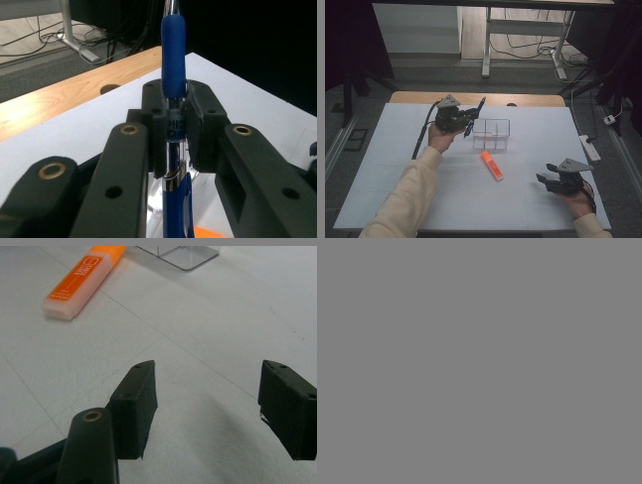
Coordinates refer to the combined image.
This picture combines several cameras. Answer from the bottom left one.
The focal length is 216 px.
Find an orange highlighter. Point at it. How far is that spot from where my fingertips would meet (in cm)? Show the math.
Where the fingertips would meet: at (205, 377), depth ≈ 11.2 cm
Orange highlighter: at (83, 278), depth ≈ 18.3 cm
Forward = object depth − fingertip depth = 18.3 − 11.2 = 7.1 cm
Right of the fingertips ≈ -9.9 cm
Down from the fingertips ≈ -8.1 cm
Straight-line distance = √(forward² + right² + down²) = √(7.1² + (-9.9)² + (-8.1)²) = 14.6 cm
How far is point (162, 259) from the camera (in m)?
0.235
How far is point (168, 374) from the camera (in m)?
0.147
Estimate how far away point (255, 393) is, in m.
0.140
